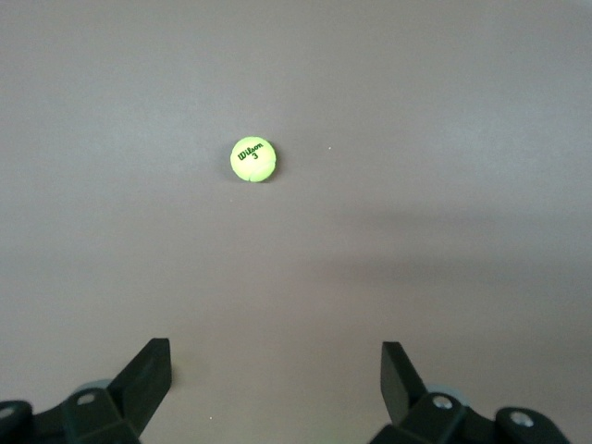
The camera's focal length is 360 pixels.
Relative to where the gripper currently aims, the ball lies six centimetres left and fourteen centimetres up.
The approach-axis offset between the TCP and the ball is thirty-eight centimetres.
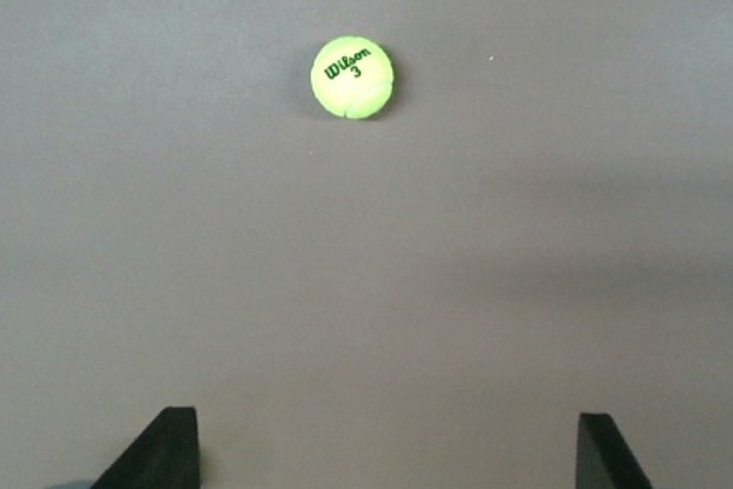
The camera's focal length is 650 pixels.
Relative to where the gripper currently aims, the ball lies five centimetres left and thirteen centimetres up.
The approach-axis offset between the TCP and the ball is thirty-seven centimetres.
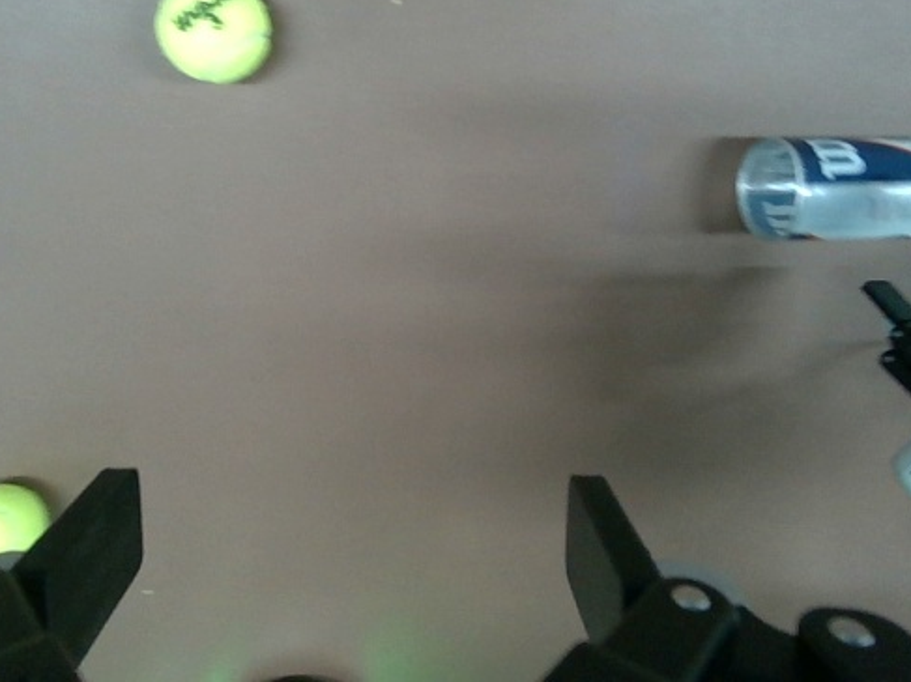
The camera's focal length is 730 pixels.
Relative to where the gripper currently aims, the ball seen at [214, 28] lies ten centimetres left and seventeen centimetres up.
The approach-axis offset between the TCP and the ball seen at [214, 28] is twenty-nine centimetres.
